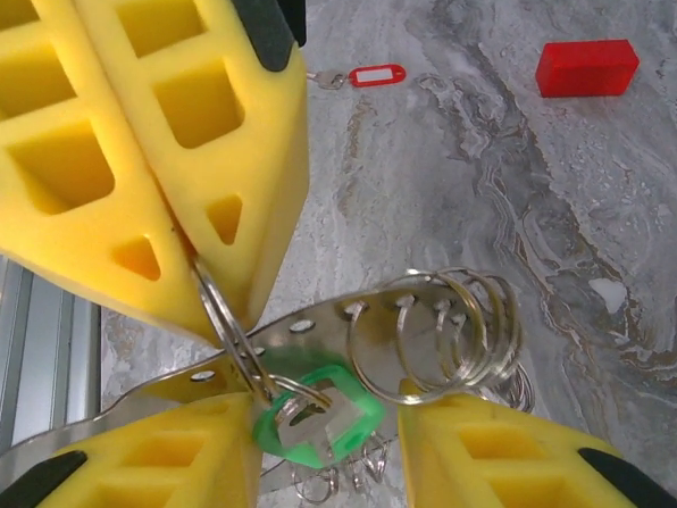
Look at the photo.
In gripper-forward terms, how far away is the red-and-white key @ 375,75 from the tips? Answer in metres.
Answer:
0.333 m
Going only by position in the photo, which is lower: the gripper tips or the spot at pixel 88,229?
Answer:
the gripper tips
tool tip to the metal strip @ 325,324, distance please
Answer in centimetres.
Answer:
1.8 cm
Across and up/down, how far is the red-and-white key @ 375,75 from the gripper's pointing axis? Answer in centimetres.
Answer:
right: 4.2 cm / up: 3.4 cm
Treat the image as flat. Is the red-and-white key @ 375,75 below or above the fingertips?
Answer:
above
